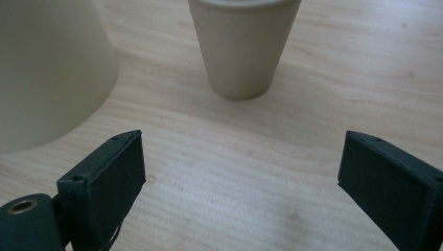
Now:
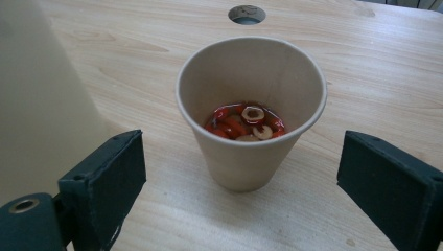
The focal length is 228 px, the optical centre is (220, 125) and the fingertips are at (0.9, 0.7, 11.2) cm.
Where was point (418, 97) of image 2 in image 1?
[414, 27]
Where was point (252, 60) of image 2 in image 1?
out of view
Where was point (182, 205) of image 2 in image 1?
[185, 110]
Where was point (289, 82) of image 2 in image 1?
out of view
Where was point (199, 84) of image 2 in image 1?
out of view
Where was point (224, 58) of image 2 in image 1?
out of view
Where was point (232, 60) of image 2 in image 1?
out of view
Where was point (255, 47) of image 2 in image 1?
out of view
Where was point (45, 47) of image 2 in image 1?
out of view
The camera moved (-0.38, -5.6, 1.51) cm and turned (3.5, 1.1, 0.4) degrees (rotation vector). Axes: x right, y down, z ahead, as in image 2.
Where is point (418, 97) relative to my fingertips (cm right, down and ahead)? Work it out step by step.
Same point in image 1: (414, 27)
Lens distortion: small
With the camera's turn undone = (414, 27) rotated by (-3.5, -1.1, -0.4) degrees = (402, 43)
Parallax in y = 43 − 97 = -54 px
Pixels from centre = 43 − 125 = -82 px
Depth = (focal length × move down − pixels from centre × move ahead) ÷ parallax = (228 × (-5.6) − (-82) × 1.51) ÷ (-54) = (-1276.8 − (-123.82)) ÷ (-54) = -1152.98 ÷ (-54) = 21.4 cm
Right of the camera ≈ 18.8 cm
Down from the camera ≈ -2.6 cm
Offset = (right, down, depth) − fingertips = (18.8, -2.6, 21.4) − (0.9, 0.7, 11.2) = (17.9, -3.3, 10.2) cm
Between the fingers? no
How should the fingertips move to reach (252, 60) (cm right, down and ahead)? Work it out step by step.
Same point in image 1: out of view, so can't triangulate
Depth by eye ≈ 13.9 cm
Right of the camera = (x − centre x) × depth ÷ focal length = (252 − 220) × 13.9 ÷ 228 = 2.0 cm
Down from the camera = (y − centre y) × depth ÷ focal length = (60 − 125) × 13.9 ÷ 228 = -4.0 cm
Offset = (right, down, depth) − fingertips = (2.0, -4.0, 13.9) − (0.9, 0.7, 11.2) = (1.1, -4.7, 2.7) cm
Between the fingers? no
